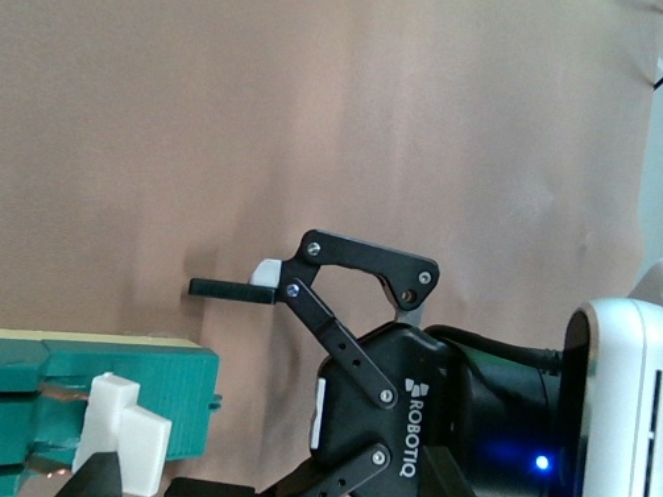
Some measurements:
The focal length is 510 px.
Compare the switch @ (28, 414) with the spot at pixel (30, 3): which one is closer to the camera? Format: JSON
Answer:
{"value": "switch @ (28, 414)"}
Can you tell how far the spot at pixel (140, 314) is from the camera, in mm? Format: JSON
Answer:
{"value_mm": 214}
Which sits closer to the camera, the white lever @ (125, 434) or the spot at pixel (285, 297), in this frame? Format: JSON
Answer:
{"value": "white lever @ (125, 434)"}
Pick the nearer of the spot at pixel (178, 375) and the spot at pixel (571, 15). Format: JSON
Answer:
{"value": "spot at pixel (178, 375)"}
Quick one: depth of the spot at pixel (284, 150), in mm? Format: JSON
Answer:
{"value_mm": 259}
Estimate how far from the lens the spot at pixel (95, 123) is. (Unit: mm) Format: JSON
Answer:
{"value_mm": 196}
